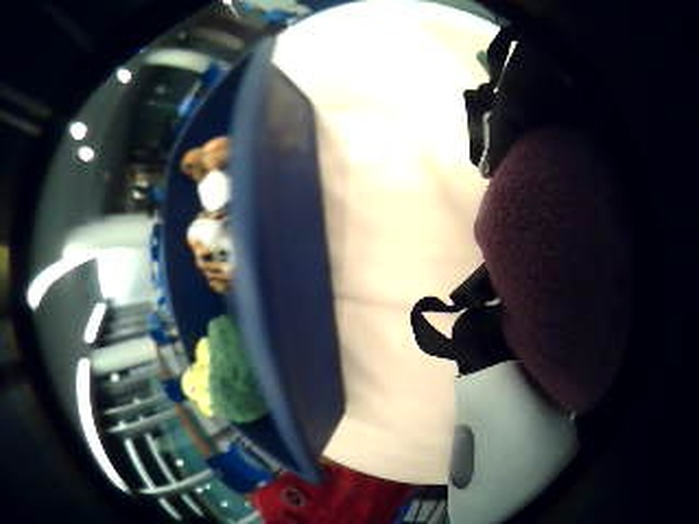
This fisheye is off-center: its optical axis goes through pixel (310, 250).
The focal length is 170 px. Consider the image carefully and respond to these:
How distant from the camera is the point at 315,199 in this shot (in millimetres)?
131

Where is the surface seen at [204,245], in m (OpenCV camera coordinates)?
(-0.099, -0.005, 0.141)

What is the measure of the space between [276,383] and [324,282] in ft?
0.264

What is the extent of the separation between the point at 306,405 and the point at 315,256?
0.375 feet

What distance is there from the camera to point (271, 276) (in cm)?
8.4

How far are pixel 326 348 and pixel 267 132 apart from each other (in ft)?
0.533

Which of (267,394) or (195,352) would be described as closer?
(267,394)

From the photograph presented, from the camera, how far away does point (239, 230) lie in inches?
2.94

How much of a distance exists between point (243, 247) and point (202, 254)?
100 mm

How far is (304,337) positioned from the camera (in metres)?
0.106

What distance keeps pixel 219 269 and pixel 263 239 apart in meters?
0.094

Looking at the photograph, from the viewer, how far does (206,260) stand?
0.478 feet

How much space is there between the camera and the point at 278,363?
0.081 meters

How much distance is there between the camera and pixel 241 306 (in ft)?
0.253

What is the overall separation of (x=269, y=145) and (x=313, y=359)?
14.5 cm

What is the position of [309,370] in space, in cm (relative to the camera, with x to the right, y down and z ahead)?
(-0.1, 8.6, 10.5)

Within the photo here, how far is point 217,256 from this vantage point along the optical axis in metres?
0.143

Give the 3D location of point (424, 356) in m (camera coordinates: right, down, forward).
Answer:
(0.096, 0.089, 0.109)

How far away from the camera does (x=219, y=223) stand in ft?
0.464
